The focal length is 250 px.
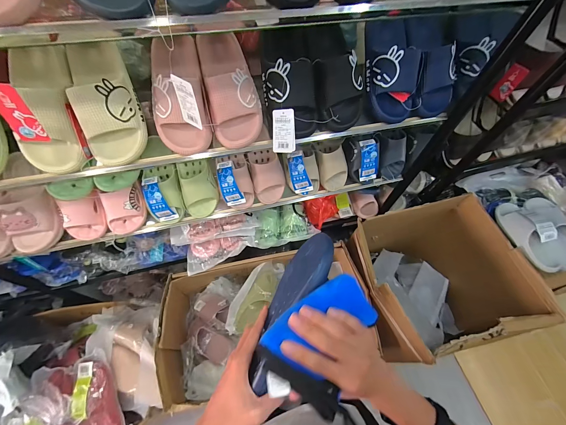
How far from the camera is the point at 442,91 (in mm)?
644

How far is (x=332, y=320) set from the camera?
12.13 inches

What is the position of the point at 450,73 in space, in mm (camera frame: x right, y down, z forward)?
(398, -331, 603)

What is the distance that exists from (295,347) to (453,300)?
4.579ft

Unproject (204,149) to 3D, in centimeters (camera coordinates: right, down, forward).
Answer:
(-17.4, -13.8, 56.0)

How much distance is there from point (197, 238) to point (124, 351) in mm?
463

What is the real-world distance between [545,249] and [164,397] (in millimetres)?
1308

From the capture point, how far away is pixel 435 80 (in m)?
0.612

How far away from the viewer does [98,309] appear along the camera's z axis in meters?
1.046

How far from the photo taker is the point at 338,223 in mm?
1098

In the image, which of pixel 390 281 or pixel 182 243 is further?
pixel 390 281

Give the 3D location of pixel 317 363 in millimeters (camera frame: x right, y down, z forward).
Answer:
(41, 178, 299)

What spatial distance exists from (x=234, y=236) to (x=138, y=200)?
0.338m

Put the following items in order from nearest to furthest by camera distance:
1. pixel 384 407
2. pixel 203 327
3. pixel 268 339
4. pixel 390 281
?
pixel 268 339 < pixel 384 407 < pixel 203 327 < pixel 390 281

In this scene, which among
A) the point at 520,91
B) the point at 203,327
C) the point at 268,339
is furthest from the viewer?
the point at 203,327

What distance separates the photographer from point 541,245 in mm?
845

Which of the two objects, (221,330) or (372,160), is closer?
(372,160)

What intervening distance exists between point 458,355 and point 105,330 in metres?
2.074

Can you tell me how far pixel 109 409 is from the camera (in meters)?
0.805

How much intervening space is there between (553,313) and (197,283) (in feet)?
3.949

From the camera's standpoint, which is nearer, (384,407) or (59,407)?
(384,407)

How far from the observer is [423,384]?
1.413 m

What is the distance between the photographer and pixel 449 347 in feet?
2.330
